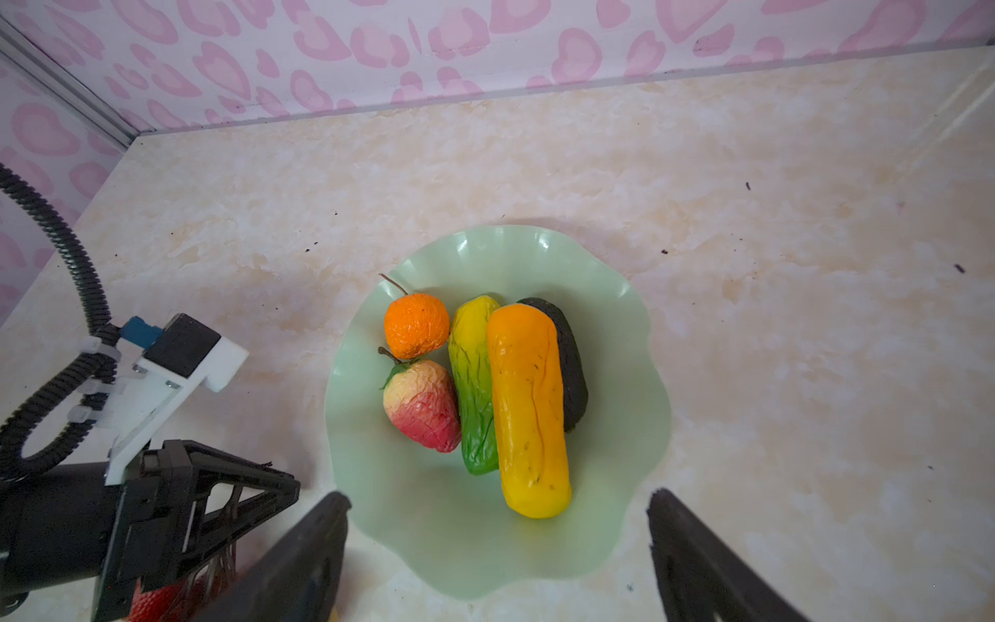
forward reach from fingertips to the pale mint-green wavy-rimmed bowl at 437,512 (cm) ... 8.6
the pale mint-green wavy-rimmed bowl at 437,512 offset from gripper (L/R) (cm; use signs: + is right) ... -3.5
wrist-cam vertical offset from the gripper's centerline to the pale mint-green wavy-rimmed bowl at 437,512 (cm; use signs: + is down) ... 12.5
